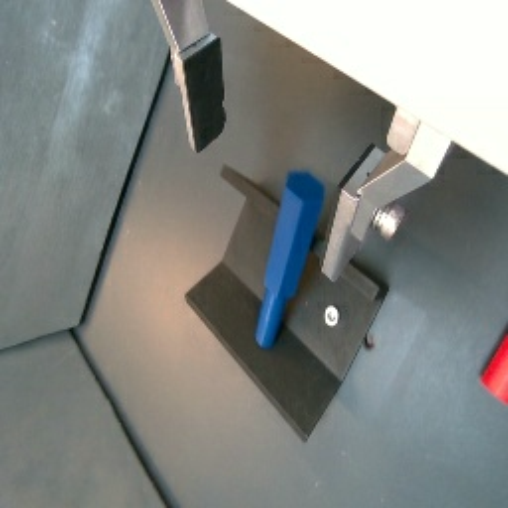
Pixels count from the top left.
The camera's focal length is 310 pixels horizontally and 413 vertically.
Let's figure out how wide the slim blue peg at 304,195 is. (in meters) Approx. 0.019 meters
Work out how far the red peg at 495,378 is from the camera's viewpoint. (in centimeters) Approx. 16.1 centimeters
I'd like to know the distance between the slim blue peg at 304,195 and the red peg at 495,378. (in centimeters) Approx. 12.5 centimeters
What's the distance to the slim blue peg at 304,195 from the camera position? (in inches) Approx. 6.0 inches
